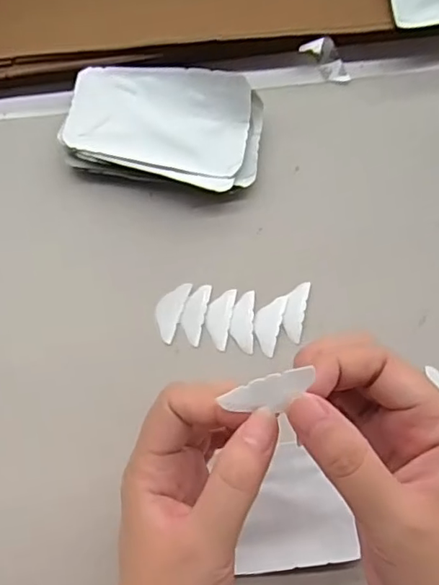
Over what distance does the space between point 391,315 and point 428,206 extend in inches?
3.27

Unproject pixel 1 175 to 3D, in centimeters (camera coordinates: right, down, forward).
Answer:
(-15.1, -7.9, 38.8)

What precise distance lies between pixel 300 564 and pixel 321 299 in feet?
0.53

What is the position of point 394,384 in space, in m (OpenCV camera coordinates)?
(0.071, 0.038, 0.228)

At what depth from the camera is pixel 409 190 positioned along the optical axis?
1.308 feet

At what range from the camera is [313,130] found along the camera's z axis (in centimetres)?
41.1

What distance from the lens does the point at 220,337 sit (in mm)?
354

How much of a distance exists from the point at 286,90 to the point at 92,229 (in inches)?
6.69

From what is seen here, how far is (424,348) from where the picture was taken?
360 mm

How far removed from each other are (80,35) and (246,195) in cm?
16.3

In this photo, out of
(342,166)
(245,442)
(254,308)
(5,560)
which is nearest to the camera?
(245,442)

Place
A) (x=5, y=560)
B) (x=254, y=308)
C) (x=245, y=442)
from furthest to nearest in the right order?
(x=254, y=308)
(x=5, y=560)
(x=245, y=442)

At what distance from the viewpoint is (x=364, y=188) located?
39.8cm

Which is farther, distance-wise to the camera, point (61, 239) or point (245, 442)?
point (61, 239)

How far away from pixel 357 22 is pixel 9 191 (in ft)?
0.87

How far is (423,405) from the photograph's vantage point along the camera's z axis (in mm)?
222

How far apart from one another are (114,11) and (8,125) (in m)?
0.11

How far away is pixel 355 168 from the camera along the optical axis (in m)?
0.40

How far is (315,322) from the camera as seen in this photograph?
362mm

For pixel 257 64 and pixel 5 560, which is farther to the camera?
pixel 257 64

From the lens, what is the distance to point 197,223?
38.0cm

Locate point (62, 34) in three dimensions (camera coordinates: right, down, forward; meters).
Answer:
(-0.110, -0.176, 0.407)

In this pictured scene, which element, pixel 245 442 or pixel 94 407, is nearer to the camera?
pixel 245 442
